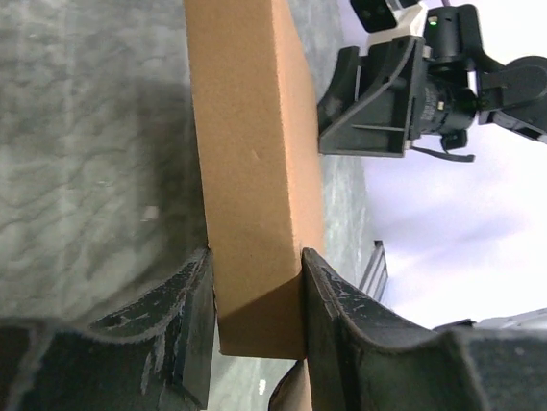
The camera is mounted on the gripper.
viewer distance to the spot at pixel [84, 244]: 151 millimeters
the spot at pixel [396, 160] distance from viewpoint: 644 millimeters
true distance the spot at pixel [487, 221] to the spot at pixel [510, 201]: 46 millimeters
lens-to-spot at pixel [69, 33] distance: 152 millimeters
